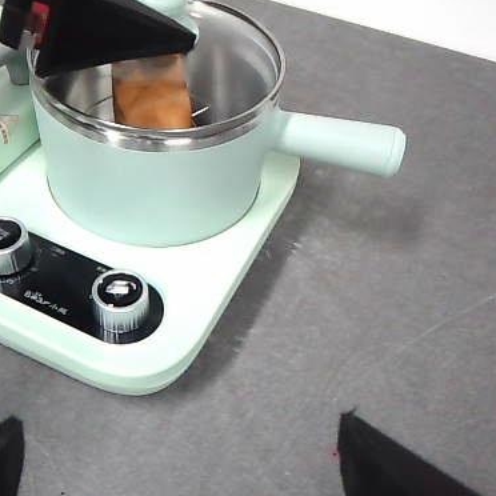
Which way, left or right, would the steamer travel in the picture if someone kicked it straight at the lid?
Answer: right
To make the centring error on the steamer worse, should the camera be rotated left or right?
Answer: right
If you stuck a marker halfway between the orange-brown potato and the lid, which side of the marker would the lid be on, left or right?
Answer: right
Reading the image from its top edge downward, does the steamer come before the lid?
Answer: no
